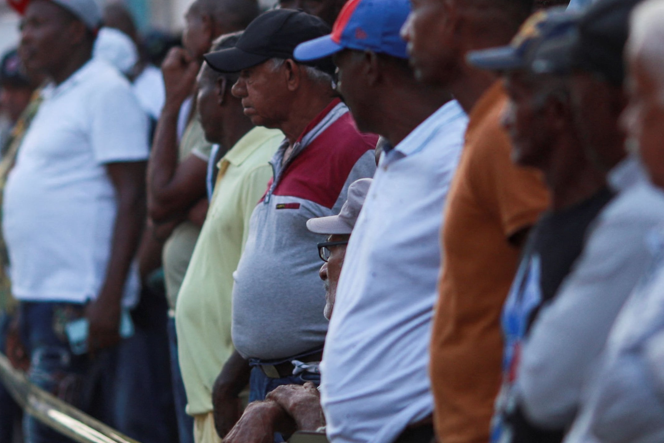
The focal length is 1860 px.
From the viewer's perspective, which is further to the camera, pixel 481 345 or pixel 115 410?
pixel 115 410

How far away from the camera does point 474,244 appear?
3.62 meters

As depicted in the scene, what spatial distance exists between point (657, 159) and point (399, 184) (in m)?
1.39

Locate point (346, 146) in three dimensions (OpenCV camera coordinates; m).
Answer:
(0.04, -0.22, 5.43)

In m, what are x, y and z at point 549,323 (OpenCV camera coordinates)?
(0.35, 0.16, 3.01)

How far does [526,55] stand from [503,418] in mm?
647

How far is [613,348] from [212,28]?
4.66 metres

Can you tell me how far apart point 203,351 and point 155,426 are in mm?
2165

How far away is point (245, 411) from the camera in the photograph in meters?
5.04

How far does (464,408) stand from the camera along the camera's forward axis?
363 cm

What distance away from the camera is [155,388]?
8.26 meters

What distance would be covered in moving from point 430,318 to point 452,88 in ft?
1.69

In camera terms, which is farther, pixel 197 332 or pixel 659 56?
pixel 197 332

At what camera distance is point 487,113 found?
146 inches

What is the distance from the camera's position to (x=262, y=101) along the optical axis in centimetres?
547

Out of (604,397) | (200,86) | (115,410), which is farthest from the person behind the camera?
(115,410)

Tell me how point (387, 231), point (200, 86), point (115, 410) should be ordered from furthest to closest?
point (115, 410), point (200, 86), point (387, 231)

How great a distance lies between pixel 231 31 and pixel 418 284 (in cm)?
327

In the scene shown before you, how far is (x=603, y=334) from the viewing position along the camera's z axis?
9.80 ft

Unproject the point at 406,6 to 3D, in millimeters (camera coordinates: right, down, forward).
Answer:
(172, -496, 4288)

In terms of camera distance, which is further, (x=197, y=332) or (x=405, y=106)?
(x=197, y=332)

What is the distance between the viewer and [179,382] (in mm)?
7253

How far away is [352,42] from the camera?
14.1 ft
